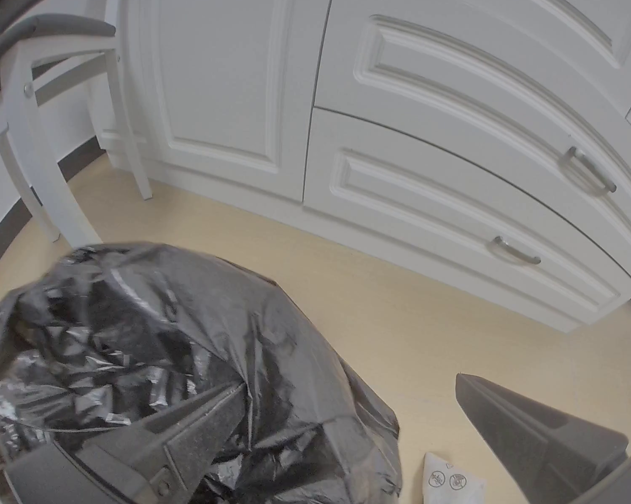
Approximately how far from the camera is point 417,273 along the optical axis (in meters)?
0.444

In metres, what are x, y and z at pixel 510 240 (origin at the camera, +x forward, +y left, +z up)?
(0.282, -0.326, 0.027)

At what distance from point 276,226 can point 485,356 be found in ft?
1.723

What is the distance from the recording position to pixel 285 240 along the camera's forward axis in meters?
0.473

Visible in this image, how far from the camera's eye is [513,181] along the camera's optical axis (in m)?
0.225

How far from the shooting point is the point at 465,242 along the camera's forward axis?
33.1 cm

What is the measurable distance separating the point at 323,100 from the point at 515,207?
32.5cm

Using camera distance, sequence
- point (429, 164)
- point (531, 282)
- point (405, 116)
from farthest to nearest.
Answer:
point (531, 282) > point (429, 164) > point (405, 116)

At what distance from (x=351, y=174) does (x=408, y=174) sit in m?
0.090

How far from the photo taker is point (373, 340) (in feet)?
1.131

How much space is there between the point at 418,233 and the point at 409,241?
26 millimetres

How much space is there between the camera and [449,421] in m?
0.250

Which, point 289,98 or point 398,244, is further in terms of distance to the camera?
point 398,244

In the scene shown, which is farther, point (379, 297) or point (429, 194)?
point (379, 297)

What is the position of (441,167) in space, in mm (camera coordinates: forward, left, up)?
(268, -174, 124)

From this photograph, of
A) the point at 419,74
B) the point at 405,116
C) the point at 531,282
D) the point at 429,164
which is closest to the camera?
the point at 419,74

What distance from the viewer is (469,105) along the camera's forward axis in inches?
7.79

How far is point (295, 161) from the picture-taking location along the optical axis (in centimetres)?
36.4

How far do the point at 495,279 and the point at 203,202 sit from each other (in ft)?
2.290

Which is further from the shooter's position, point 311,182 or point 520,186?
point 311,182

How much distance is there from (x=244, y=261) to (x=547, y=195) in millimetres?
532

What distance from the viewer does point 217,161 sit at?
42.7cm

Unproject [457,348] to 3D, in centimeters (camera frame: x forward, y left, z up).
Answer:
(33.6, -26.8, -18.4)
